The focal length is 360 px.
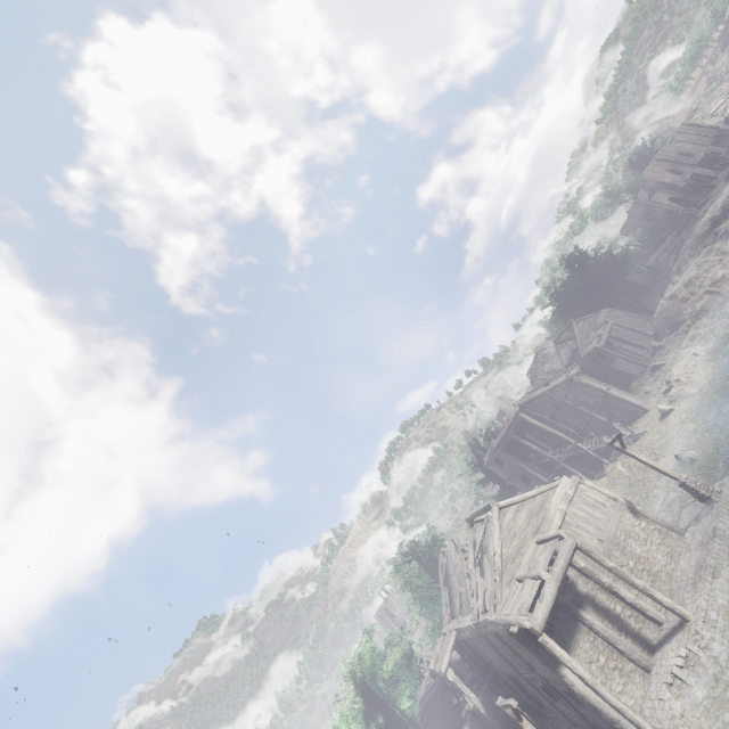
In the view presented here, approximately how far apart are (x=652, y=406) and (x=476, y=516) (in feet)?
68.8

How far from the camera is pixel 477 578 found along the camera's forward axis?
20141 mm

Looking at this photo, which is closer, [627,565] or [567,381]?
[627,565]

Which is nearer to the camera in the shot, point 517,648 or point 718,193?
point 517,648

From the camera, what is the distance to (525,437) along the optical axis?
3750 centimetres

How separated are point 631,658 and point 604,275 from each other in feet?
152

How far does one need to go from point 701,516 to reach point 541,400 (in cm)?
1813

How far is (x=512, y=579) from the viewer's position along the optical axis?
18.3 metres

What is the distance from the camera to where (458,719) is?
34.7 meters

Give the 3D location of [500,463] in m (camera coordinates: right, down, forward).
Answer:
(14.74, 10.67, 39.47)

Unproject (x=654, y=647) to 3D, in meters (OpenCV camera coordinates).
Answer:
(12.94, 12.63, 16.27)

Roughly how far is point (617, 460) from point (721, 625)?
727 inches

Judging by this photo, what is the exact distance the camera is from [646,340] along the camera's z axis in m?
41.9

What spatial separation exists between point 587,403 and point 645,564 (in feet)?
59.4

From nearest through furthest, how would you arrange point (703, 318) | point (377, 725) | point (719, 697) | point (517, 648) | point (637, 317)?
point (719, 697) < point (517, 648) < point (377, 725) < point (703, 318) < point (637, 317)

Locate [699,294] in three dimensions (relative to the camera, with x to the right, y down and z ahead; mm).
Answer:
(31549, -6588, 34281)

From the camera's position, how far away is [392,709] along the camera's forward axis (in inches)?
1225

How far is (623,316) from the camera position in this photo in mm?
44500

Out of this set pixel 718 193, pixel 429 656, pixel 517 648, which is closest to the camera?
pixel 517 648

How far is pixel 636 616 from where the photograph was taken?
670 inches

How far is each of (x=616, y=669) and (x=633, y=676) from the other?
655 mm

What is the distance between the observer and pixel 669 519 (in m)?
22.1

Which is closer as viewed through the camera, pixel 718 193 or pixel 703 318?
pixel 703 318
